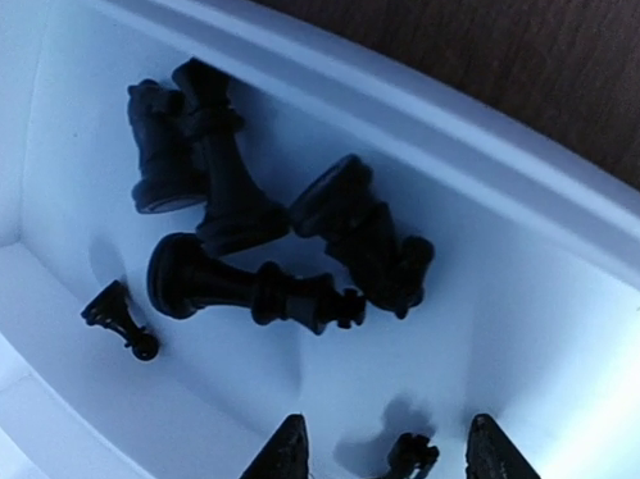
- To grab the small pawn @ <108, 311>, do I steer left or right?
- left
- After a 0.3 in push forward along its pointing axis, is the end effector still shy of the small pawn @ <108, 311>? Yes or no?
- yes
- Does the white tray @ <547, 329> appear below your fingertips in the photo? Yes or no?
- no
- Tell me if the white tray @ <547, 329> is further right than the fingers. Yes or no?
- yes
